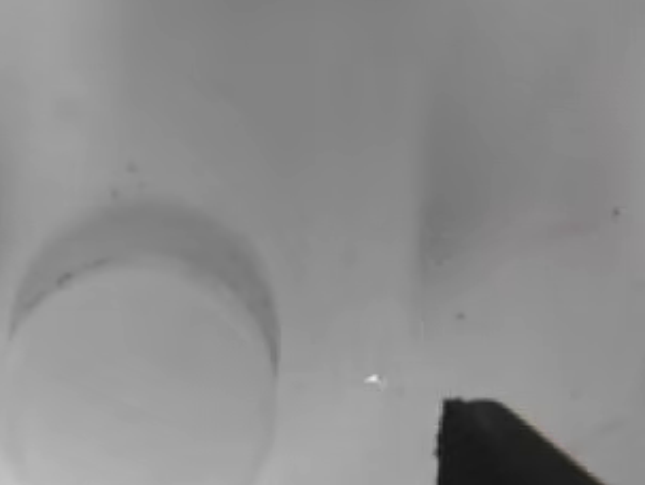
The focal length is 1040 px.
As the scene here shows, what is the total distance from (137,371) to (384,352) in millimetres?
36

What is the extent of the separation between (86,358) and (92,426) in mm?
11

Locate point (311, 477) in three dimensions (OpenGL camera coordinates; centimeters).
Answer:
(-0.2, -3.5, -15.5)

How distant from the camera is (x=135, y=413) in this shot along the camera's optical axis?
0.15m

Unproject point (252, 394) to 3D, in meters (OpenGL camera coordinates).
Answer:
(-0.010, -0.022, -0.151)

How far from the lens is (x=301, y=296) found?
0.488ft

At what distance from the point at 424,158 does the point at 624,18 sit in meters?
0.03

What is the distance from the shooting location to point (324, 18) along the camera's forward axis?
141 millimetres

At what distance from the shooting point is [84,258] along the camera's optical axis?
5.69 inches

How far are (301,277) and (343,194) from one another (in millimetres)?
13

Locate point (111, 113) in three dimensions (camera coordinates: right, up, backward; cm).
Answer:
(-2.9, 1.8, -14.1)

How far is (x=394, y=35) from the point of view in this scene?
142 mm

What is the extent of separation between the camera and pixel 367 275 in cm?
14.9

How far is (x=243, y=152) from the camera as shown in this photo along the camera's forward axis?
5.65 inches

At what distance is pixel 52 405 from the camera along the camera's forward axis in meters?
0.15

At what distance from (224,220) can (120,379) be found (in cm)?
2.8

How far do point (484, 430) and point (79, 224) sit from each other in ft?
0.21

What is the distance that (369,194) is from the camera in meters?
0.15
